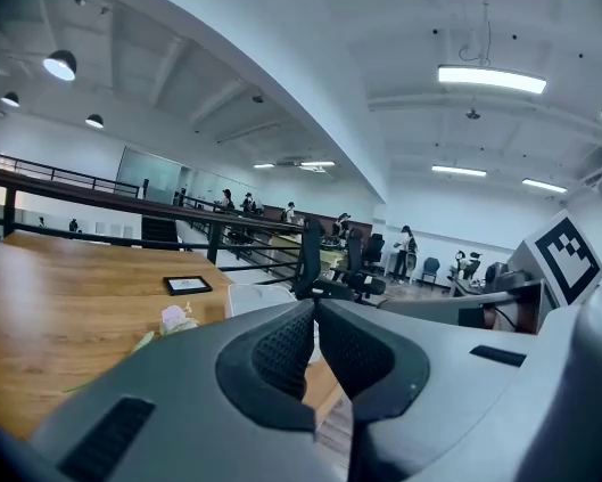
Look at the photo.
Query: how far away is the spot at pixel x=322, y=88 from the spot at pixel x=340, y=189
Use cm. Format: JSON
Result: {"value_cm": 379}
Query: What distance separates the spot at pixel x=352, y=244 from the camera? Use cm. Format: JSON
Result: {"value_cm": 225}
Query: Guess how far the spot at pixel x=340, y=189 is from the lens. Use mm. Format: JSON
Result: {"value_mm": 5147}
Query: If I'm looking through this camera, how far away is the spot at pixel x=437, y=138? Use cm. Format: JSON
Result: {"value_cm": 264}
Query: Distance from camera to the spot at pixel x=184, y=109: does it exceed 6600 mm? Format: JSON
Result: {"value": false}
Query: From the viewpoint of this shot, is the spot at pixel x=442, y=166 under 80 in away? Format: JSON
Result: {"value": false}
